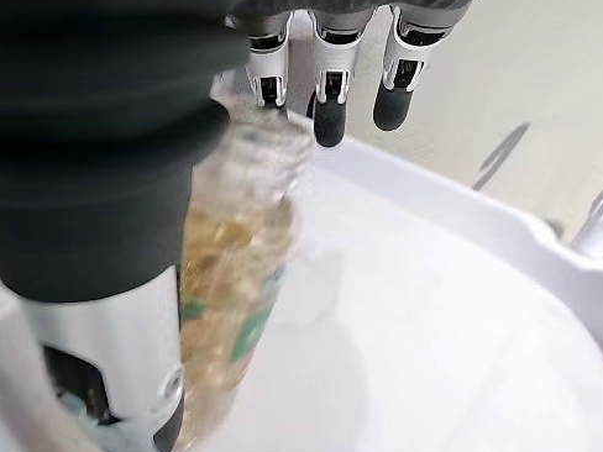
Comparing how far the spot at pixel 77,121 and the spot at pixel 122,374 are from the camera, the nearer is the spot at pixel 77,121.
In the real scene, the spot at pixel 419,36 and the spot at pixel 140,372 are separated by 10.8 cm, point to point.
Along the camera's viewing axis, the spot at pixel 148,127 is 5.0 cm out.
Taking depth into account, the spot at pixel 115,124 and the spot at pixel 122,374 are 4.3 cm apart.
Straight-line distance, the spot at pixel 77,121 to the spot at pixel 333,46: 9.0 cm.
The nearer to the camera, of the spot at pixel 140,372 and the spot at pixel 333,46, is the spot at pixel 140,372.
